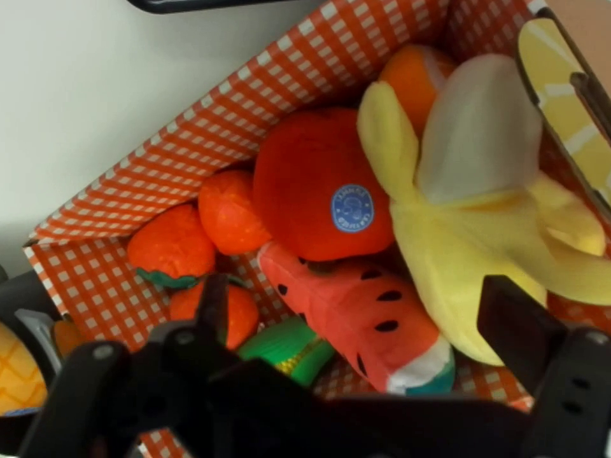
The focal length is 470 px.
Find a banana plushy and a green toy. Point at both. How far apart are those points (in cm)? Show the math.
Banana plushy: pixel (521, 233), depth ≈ 15.7 cm
Green toy: pixel (289, 345), depth ≈ 27.1 cm
Offset in the image plane ≈ 9.7 cm
Depth offset = 27.1 − 15.7 = 11.4 cm
Straight-line distance = √(offset in the image plane² + depth offset²) = √(9.7² + 11.4²) = 15.0 cm
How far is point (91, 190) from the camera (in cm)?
24.0
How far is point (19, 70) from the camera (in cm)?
33.5
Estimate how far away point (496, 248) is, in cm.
16.2
